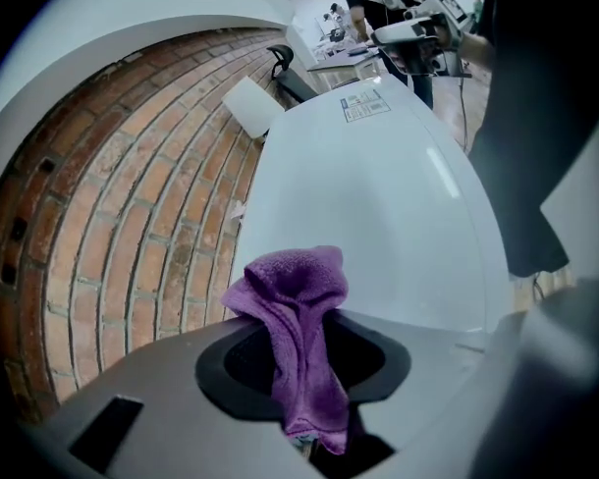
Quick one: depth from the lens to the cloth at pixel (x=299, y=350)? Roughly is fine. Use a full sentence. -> The cloth at pixel (x=299, y=350) appears at a camera distance of 8cm.
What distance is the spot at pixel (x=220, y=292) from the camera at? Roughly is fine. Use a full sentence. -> The spot at pixel (x=220, y=292) lies at roughly 36cm from the camera.
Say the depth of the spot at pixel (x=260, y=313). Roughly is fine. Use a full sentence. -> As far as I can tell, the spot at pixel (x=260, y=313) is 8cm from the camera.
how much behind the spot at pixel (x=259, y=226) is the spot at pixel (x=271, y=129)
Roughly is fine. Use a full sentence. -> Depth-wise, the spot at pixel (x=271, y=129) exceeds the spot at pixel (x=259, y=226) by 9cm.
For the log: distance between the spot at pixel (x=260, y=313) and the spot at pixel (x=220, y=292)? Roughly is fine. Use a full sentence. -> distance from the spot at pixel (x=260, y=313) to the spot at pixel (x=220, y=292) is roughly 35cm
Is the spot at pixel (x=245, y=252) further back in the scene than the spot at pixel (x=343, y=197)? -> Yes
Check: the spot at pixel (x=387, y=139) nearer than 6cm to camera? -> No
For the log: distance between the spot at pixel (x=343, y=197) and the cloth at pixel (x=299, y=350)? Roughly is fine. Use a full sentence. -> The segment joining the spot at pixel (x=343, y=197) and the cloth at pixel (x=299, y=350) has a length of 15cm.
